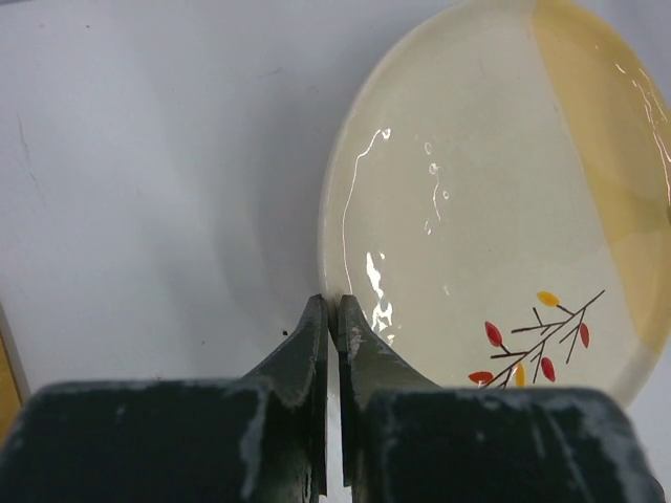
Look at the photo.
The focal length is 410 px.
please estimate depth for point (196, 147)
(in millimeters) 167
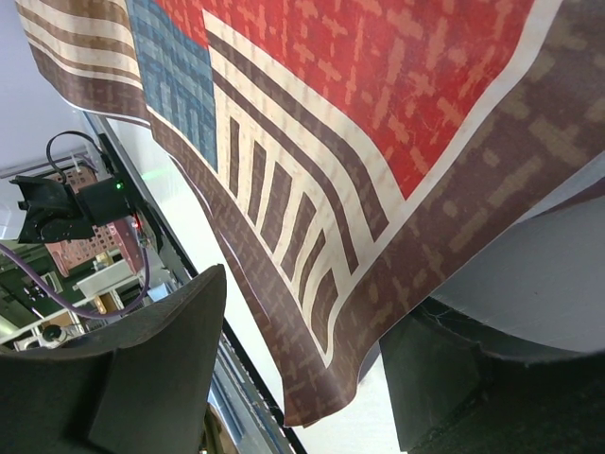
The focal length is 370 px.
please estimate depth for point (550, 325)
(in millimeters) 99
